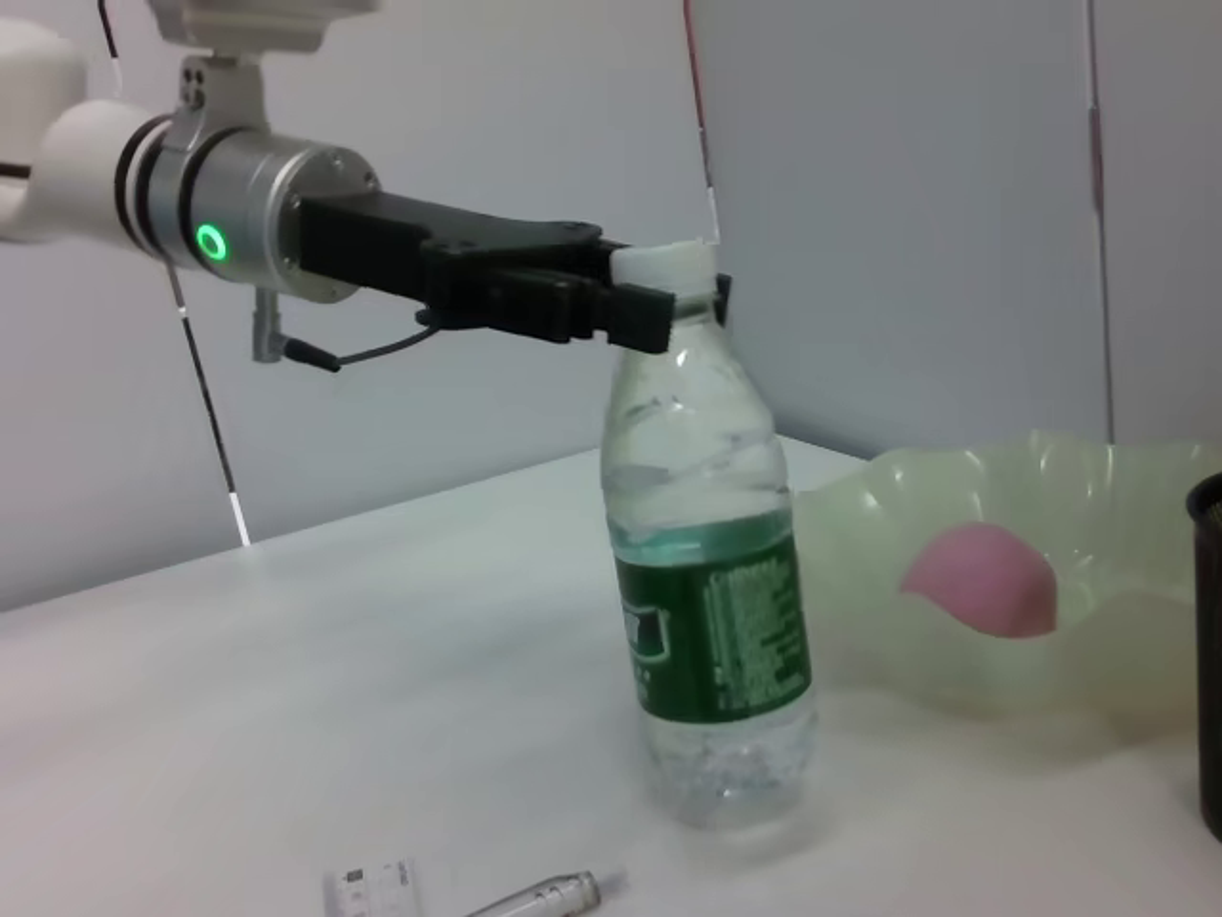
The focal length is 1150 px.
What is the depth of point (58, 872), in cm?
44.0
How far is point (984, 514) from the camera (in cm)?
56.8
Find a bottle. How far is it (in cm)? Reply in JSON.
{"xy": [694, 459], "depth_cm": 36.0}
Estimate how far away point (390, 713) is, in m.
0.53
